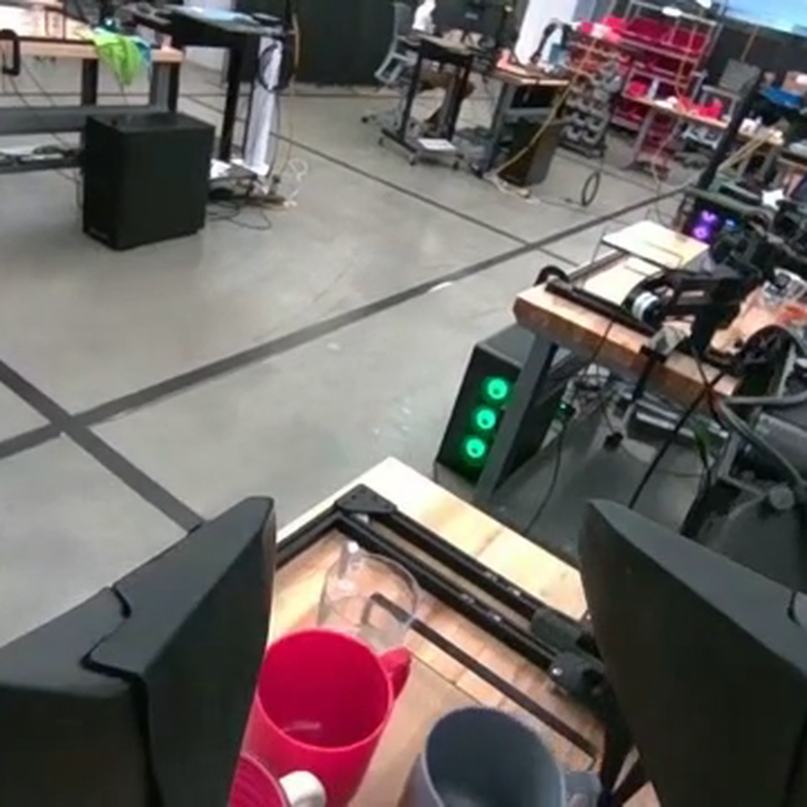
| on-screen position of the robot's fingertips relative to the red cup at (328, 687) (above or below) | above |
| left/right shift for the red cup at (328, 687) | left 1.6 in |
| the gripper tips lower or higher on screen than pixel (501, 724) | higher |
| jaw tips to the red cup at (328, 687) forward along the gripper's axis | 11.5 in |
